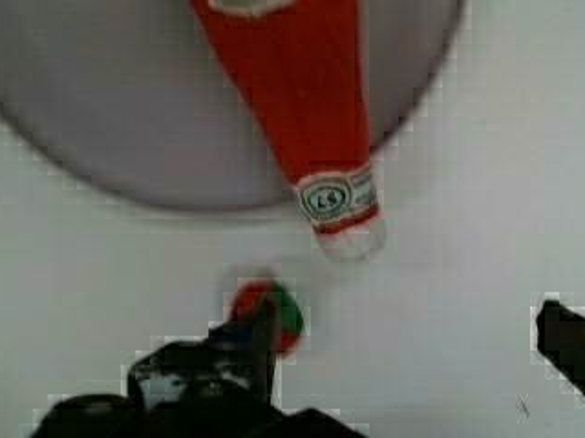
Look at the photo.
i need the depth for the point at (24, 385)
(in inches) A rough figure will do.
Around 11 in.
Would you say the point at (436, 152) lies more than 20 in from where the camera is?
nope
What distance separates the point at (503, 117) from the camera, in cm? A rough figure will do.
That's 30 cm.
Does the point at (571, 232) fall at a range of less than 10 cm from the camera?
nope
